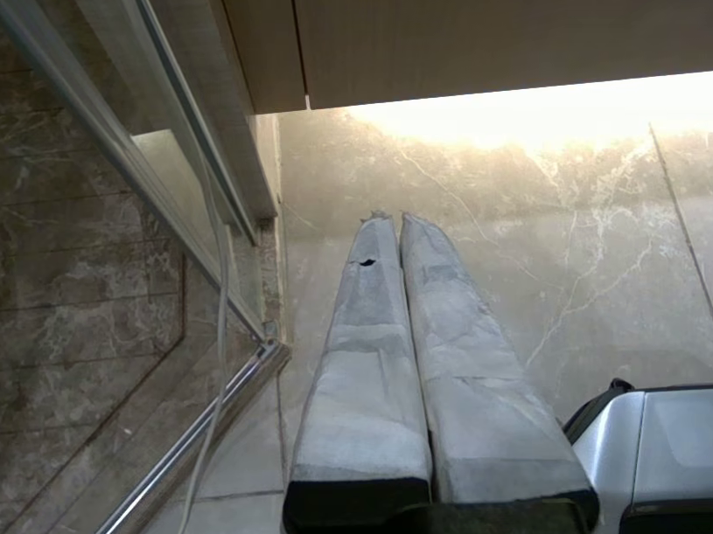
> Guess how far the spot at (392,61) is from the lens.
56.6 cm
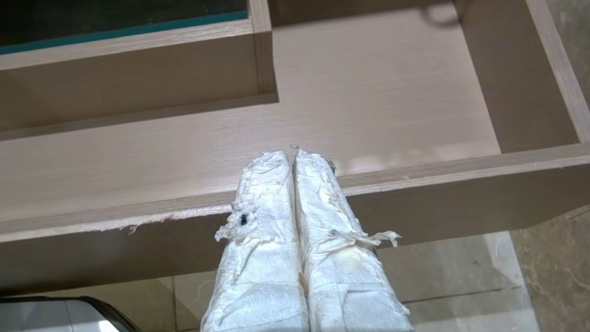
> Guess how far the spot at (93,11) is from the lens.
59.7 cm
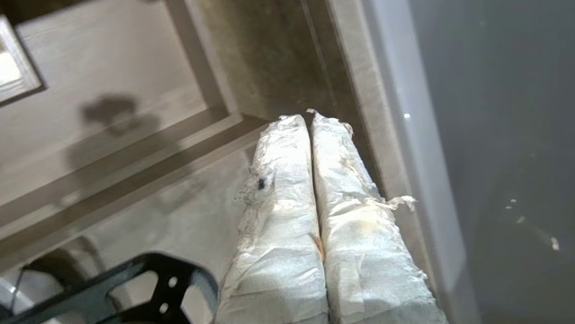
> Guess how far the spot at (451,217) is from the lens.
73.8 cm
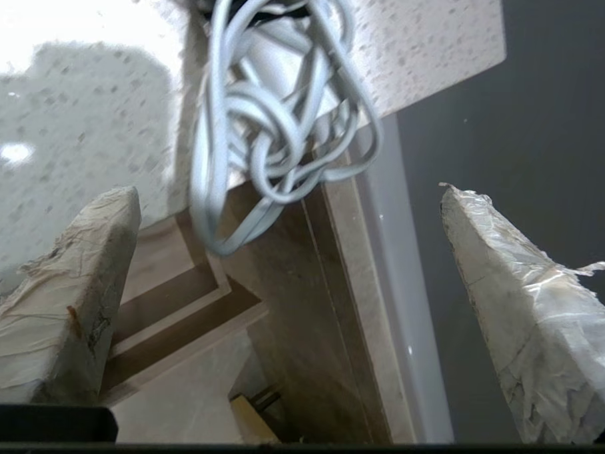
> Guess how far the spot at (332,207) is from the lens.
54.2 cm
